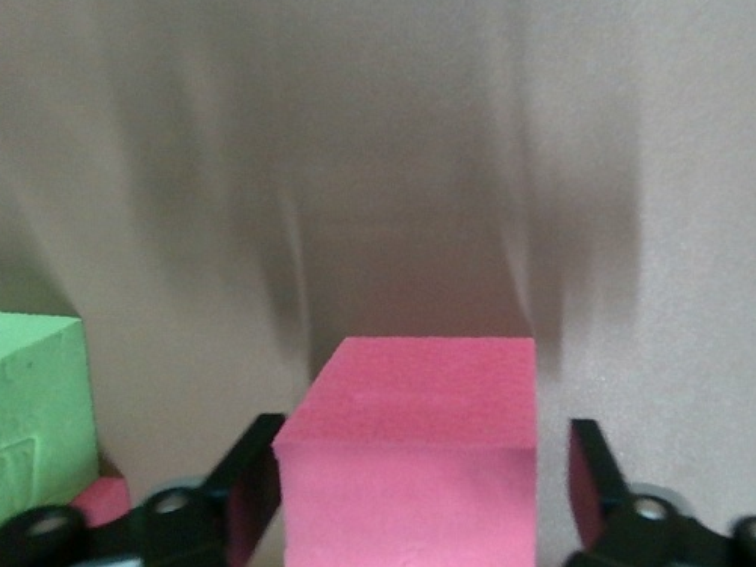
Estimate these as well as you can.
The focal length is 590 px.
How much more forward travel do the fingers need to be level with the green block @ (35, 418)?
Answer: 1.2 centimetres along the approach axis.
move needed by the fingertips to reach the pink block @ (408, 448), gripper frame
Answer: The move is 0.1 centimetres to the left, 2.2 centimetres up and 4.1 centimetres back.
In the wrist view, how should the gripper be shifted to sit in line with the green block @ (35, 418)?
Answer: Jog 12.0 centimetres to the left and 0.6 centimetres up.
